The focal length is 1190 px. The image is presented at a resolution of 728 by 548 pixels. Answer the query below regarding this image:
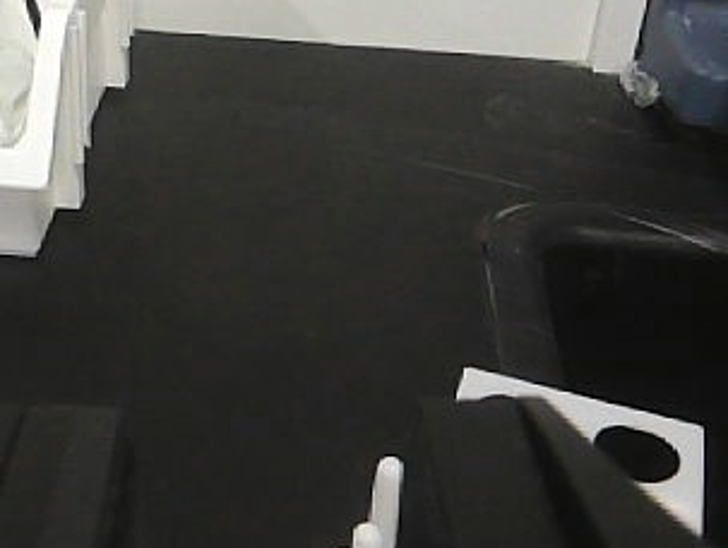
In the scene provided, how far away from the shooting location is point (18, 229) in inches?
21.14

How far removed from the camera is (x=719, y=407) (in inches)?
20.40

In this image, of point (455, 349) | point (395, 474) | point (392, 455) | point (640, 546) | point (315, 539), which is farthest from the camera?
point (455, 349)

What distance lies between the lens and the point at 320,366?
50.6 centimetres

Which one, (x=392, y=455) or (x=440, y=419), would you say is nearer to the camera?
(x=440, y=419)

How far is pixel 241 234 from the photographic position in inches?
22.93

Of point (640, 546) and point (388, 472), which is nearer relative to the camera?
point (640, 546)

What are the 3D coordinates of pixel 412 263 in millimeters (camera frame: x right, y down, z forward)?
(23, -5, 574)

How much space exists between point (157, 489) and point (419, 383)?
12.1 centimetres

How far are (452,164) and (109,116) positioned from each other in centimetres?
19.7

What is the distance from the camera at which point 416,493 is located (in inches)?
4.36

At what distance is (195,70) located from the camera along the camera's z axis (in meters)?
0.726

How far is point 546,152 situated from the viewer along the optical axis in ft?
2.213

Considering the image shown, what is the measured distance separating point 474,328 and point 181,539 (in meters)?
0.175

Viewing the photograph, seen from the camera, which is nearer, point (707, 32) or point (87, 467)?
point (87, 467)

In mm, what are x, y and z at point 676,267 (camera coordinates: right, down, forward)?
(151, -4, 597)

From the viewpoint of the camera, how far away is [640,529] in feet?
0.303

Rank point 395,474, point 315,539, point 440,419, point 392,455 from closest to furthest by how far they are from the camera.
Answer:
point 440,419, point 395,474, point 315,539, point 392,455

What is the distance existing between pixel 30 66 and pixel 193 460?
0.259 meters

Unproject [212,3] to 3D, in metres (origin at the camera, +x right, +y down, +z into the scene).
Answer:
(-0.098, -0.176, 0.761)

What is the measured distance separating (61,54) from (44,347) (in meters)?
0.127

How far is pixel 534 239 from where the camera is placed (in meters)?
0.601

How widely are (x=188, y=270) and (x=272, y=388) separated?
8.9 cm
